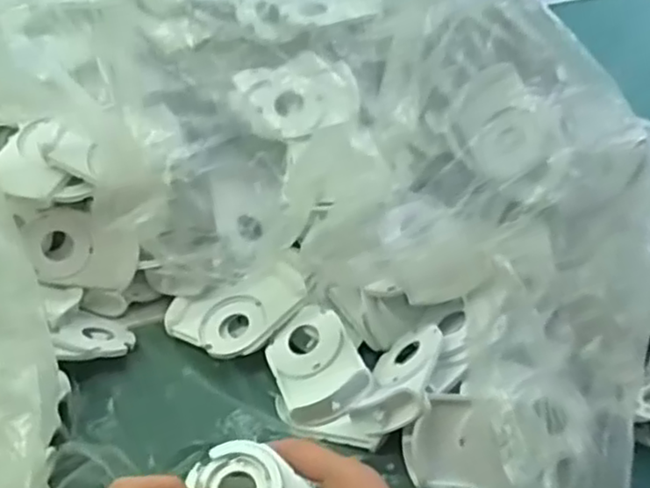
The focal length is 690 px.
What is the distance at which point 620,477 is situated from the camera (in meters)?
0.404

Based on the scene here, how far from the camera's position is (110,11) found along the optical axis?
546 millimetres

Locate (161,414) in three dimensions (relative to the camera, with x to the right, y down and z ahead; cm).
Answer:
(-10.8, 11.3, 45.9)

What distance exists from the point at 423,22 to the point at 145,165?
0.219 m

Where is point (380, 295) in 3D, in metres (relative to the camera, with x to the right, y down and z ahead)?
(0.039, 0.036, 0.491)

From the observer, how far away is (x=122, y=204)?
19.45 inches

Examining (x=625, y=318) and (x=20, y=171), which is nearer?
(x=625, y=318)

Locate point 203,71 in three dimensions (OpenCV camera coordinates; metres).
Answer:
(-0.096, -0.136, 0.547)

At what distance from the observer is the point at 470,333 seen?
445mm

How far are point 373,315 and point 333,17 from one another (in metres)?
0.243

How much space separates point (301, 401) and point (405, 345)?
0.275 feet

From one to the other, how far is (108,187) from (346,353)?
0.203 metres

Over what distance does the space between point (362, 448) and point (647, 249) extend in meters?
0.230

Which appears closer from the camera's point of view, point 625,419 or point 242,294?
point 625,419

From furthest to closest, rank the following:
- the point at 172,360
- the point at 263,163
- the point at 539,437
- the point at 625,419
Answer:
the point at 263,163
the point at 172,360
the point at 625,419
the point at 539,437

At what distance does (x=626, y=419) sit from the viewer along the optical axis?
444mm

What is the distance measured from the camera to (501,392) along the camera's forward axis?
0.403 m

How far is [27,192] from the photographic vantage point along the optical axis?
500 millimetres

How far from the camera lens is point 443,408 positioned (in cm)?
42.5

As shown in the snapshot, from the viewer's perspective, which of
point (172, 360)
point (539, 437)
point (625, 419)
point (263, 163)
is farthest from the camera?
point (263, 163)

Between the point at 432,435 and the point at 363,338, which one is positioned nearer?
the point at 432,435

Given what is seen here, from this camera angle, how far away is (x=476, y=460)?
41.6cm

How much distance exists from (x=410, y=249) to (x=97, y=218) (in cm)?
22.3
